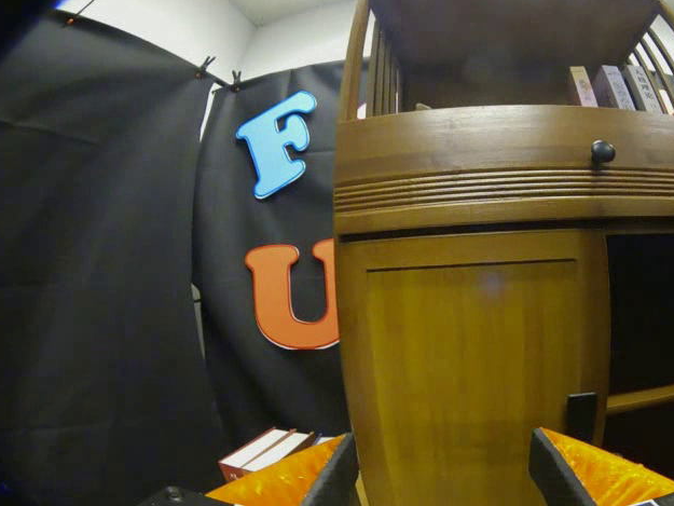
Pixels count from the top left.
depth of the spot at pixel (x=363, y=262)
Roughly 325 millimetres from the viewpoint.

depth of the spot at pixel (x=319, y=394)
Roughly 796 millimetres from the viewpoint.

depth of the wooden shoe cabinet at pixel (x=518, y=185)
Roughly 286 millimetres from the viewpoint.

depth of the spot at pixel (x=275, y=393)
Roughly 825 millimetres from the viewpoint.

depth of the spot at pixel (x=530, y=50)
Roughly 545 millimetres from the viewpoint.

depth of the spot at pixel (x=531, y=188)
Roughly 281 millimetres from the viewpoint.

